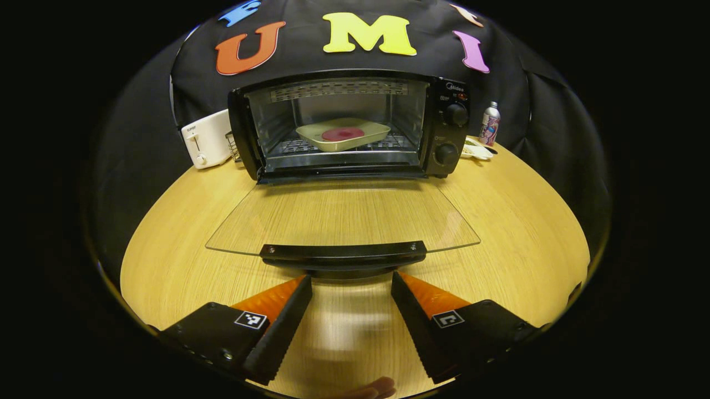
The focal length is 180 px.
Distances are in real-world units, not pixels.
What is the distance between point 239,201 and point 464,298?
13.98 inches

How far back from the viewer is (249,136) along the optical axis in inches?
8.27

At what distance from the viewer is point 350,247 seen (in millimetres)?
135

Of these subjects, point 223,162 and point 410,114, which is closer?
point 410,114

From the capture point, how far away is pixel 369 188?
27.4 cm

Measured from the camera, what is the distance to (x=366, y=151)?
276mm

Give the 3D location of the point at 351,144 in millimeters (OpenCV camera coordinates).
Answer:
(-3, -107, 273)

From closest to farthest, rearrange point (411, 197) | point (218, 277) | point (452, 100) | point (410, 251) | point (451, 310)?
point (451, 310)
point (410, 251)
point (218, 277)
point (452, 100)
point (411, 197)

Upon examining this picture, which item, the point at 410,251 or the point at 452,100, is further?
the point at 452,100

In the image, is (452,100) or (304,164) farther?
(304,164)

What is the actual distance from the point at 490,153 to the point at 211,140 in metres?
0.739

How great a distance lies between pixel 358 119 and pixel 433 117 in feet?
0.714

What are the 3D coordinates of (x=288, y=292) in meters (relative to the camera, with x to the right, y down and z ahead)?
(-0.048, 0.076, 0.110)

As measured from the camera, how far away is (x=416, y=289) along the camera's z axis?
111 mm

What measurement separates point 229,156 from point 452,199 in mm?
544

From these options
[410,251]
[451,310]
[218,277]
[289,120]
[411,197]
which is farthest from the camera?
[289,120]

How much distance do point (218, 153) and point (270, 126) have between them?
0.228 meters

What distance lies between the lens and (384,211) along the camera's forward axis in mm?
234

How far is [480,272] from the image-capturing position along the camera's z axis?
0.484 ft

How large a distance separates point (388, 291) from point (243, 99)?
317mm

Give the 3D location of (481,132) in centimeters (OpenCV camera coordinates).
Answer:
(45.8, -28.8, 46.1)

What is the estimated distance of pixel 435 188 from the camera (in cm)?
26.9

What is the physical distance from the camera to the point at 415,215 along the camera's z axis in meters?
0.225
